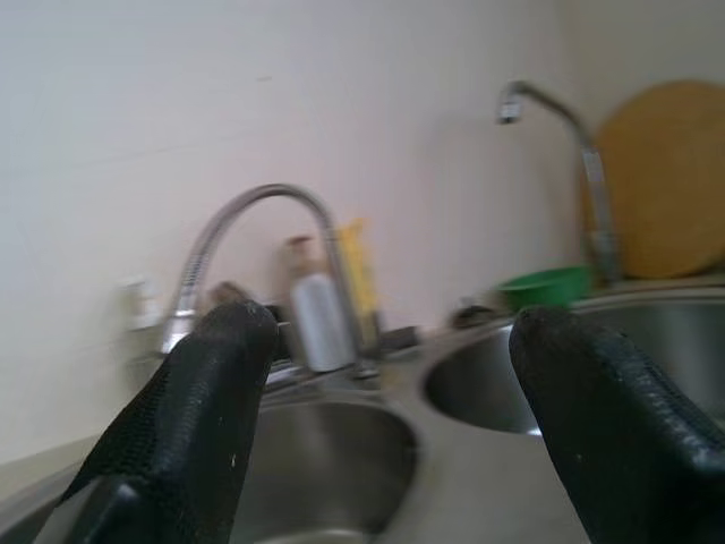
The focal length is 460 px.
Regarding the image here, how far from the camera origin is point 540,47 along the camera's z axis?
86.0 cm

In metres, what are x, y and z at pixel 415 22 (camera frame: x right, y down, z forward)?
(0.085, -0.435, 0.803)

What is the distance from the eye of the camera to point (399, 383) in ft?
1.758

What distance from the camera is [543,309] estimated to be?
0.092 m

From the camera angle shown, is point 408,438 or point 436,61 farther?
point 436,61

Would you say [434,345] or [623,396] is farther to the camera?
[434,345]

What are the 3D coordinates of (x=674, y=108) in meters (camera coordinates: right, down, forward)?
(0.512, -0.271, 0.763)

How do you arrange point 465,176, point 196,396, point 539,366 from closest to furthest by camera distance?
point 196,396 → point 539,366 → point 465,176

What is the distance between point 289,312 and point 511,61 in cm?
60.9

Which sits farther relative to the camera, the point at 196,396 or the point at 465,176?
the point at 465,176

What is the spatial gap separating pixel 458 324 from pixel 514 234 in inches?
8.27

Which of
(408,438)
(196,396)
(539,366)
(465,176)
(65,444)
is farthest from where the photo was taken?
(465,176)

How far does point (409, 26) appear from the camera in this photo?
2.625 ft

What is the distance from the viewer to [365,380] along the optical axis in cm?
57.5

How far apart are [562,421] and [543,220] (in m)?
0.821

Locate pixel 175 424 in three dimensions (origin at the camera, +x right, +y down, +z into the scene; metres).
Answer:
(-0.025, 0.020, 0.060)

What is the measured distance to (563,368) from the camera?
7.9 cm

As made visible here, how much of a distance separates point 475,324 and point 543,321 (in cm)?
65.0

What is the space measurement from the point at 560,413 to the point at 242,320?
60mm

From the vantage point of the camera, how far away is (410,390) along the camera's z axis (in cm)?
50.7

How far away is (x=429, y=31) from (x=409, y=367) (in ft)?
1.938

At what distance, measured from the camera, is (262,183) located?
2.186 feet

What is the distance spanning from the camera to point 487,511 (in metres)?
0.260
